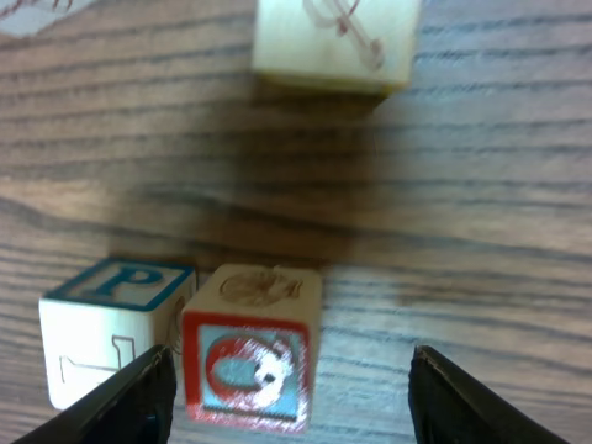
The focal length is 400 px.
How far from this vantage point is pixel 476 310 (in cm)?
11.1

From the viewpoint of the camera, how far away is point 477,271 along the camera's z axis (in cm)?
10.9

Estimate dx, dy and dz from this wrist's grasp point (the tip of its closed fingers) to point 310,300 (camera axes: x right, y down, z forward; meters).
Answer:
(0.005, -0.016, 0.001)

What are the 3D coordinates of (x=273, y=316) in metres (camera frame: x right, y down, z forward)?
(-0.005, 0.021, 0.088)

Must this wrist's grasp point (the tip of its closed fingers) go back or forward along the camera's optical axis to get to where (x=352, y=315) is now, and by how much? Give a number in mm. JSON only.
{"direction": "forward", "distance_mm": 21}

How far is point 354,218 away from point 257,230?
0.027m

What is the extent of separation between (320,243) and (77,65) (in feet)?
0.273

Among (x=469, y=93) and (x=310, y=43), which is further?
(x=469, y=93)

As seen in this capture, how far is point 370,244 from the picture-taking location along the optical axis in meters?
0.110

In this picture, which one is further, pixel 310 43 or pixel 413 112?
pixel 413 112

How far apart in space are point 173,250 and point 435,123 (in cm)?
8.1

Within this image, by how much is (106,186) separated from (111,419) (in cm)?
7.2

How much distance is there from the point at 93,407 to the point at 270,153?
0.230ft

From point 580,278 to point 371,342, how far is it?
0.058m

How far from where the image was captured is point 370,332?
117mm

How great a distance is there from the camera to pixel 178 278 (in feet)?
0.363

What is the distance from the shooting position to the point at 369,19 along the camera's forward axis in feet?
0.233

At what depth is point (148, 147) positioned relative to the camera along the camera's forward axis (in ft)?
0.366

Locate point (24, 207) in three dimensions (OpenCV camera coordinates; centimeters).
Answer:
(-8.4, -0.4, 12.1)

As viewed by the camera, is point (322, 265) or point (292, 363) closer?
point (292, 363)

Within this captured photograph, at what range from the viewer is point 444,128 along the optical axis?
0.330ft

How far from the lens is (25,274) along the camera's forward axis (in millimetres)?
127

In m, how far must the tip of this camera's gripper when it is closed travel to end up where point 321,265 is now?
0.030

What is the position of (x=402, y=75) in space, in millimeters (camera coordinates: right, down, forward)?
(19, -26, 72)

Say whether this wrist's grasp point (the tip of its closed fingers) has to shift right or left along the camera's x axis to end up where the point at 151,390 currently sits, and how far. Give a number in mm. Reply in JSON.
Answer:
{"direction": "left", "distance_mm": 28}
